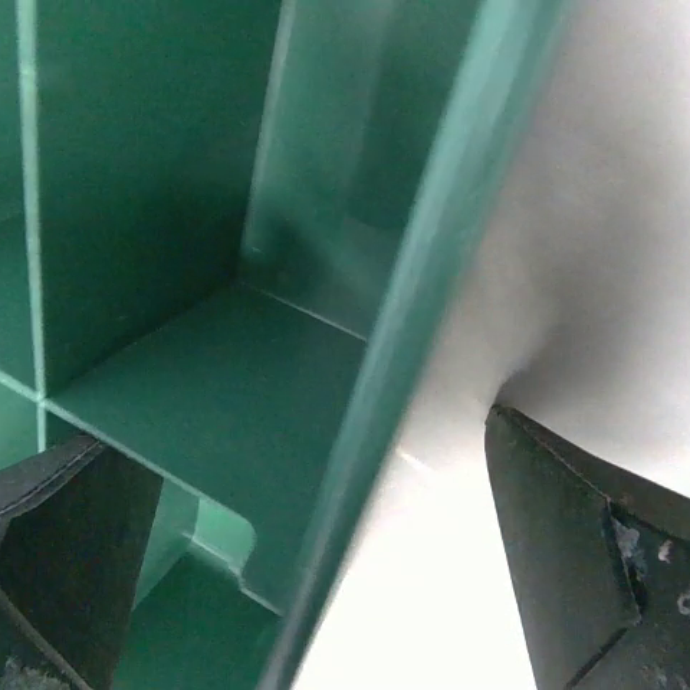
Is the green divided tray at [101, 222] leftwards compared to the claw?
Yes.

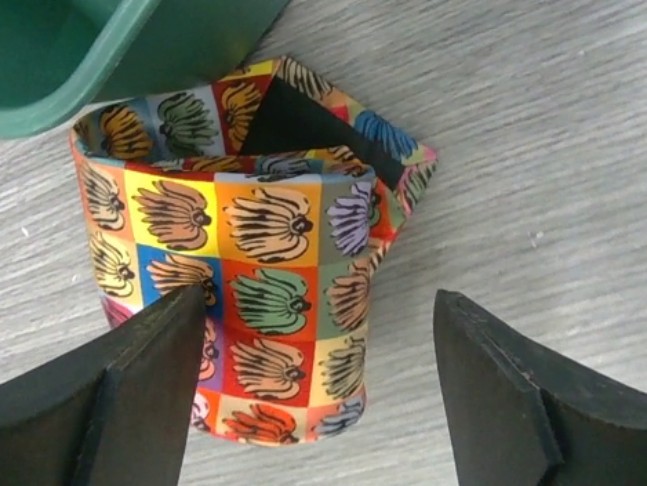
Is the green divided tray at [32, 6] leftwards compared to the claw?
Yes.

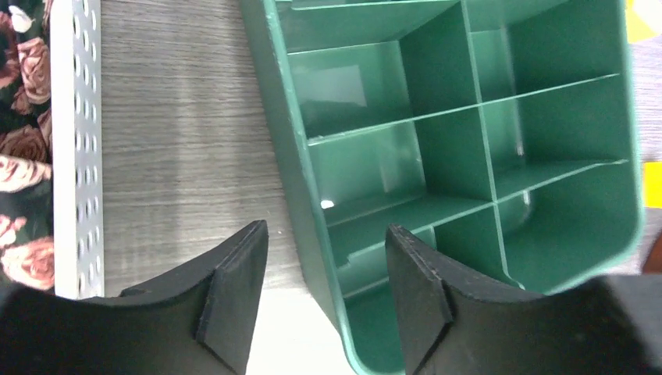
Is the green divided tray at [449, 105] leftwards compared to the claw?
No.

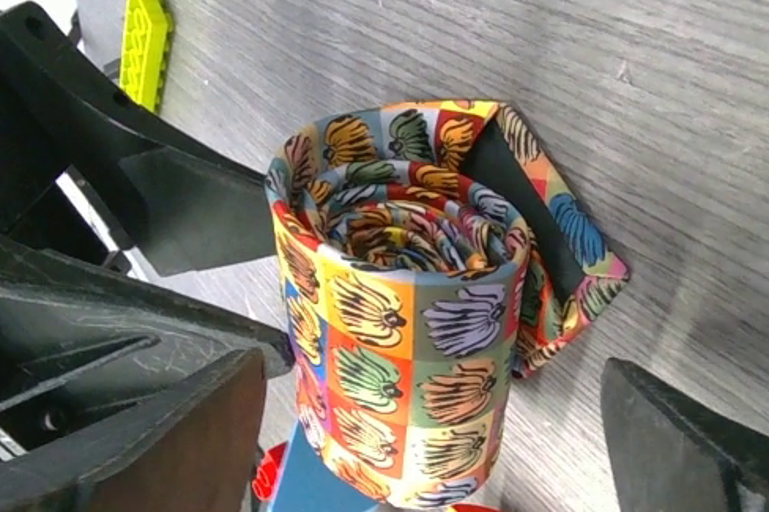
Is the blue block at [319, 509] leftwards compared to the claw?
Yes.

